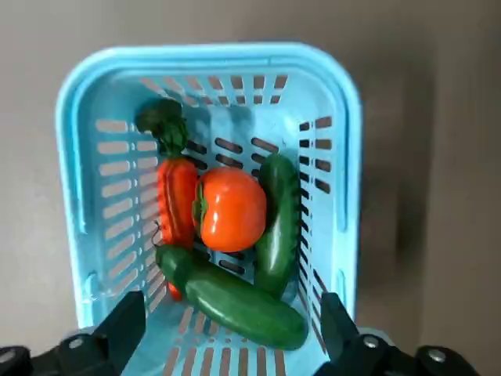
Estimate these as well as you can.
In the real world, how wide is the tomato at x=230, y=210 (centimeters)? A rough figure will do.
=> 7 cm
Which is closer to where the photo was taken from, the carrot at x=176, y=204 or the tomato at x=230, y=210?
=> the tomato
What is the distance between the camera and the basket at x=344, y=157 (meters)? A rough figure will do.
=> 0.20 m
